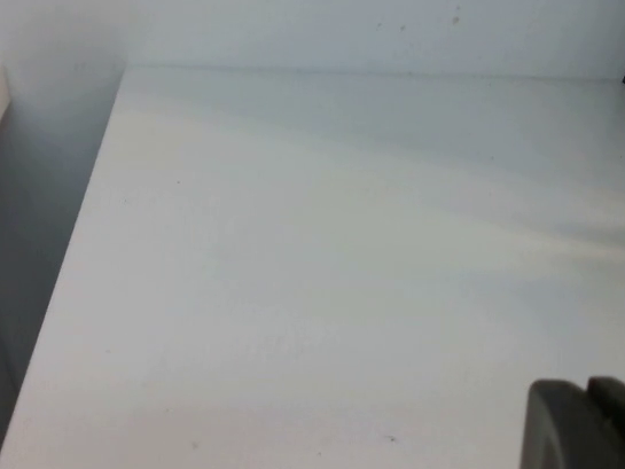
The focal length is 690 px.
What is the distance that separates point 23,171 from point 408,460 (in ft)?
1.508

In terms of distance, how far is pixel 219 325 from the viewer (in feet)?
1.045

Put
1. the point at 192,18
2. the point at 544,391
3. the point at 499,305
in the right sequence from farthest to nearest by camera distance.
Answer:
the point at 192,18 → the point at 499,305 → the point at 544,391

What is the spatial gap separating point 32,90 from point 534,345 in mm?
429

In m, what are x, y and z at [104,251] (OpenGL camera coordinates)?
(-0.104, -0.009, -0.348)

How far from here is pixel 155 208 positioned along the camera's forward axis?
38.3 cm

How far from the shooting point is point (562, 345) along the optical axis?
0.340 m

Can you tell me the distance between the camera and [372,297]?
349mm

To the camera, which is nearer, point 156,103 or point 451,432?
point 451,432

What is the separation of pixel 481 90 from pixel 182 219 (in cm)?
29.8

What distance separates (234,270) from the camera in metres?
0.351

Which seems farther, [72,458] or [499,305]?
[499,305]

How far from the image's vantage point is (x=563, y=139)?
51.4cm

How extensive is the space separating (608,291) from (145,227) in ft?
0.831

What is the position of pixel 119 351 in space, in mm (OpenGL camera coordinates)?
(-83, -51, -298)

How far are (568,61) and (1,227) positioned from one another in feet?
1.683

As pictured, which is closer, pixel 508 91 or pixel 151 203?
pixel 151 203

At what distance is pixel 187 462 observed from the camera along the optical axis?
0.259m

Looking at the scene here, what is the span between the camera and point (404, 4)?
1.744 feet

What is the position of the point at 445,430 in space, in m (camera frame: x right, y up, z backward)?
(0.055, -0.082, -0.288)

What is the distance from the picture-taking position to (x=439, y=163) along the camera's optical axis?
469 mm

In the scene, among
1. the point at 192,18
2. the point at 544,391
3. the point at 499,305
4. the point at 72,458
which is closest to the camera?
the point at 544,391

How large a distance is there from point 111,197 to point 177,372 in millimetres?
133
